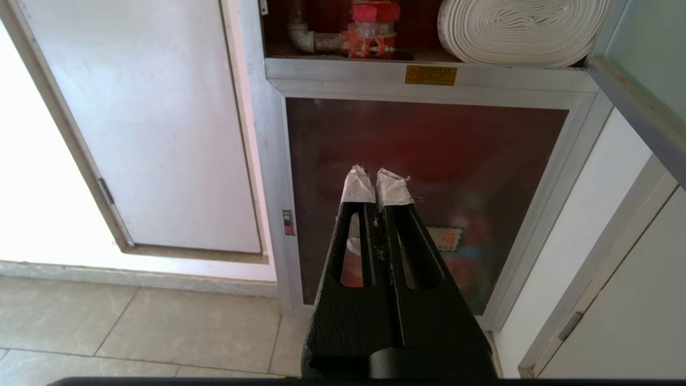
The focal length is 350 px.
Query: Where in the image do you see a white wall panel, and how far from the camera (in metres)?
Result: (617,301), 0.689 metres
